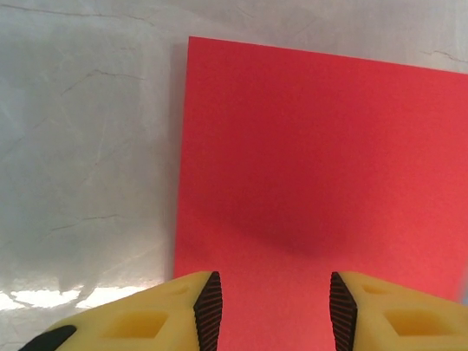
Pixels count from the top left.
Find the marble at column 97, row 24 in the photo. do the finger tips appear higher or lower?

Lower

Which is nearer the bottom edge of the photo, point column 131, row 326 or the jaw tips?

Point column 131, row 326

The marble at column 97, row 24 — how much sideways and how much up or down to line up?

Left 0.047 m, up 0.065 m

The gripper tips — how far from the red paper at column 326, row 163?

About 0.040 m

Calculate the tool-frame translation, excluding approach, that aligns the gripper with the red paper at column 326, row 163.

Right 0.016 m, up 0.024 m

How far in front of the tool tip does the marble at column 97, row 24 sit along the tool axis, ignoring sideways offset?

About 0.028 m

